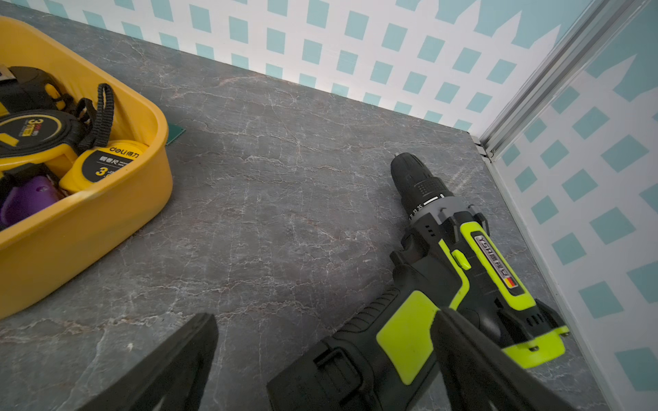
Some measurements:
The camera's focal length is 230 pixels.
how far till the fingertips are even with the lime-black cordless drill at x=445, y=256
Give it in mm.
About 78 millimeters.
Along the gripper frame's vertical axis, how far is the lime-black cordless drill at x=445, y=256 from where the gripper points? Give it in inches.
1.1 inches down.
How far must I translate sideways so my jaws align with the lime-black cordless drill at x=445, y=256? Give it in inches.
3.6 inches to the right.
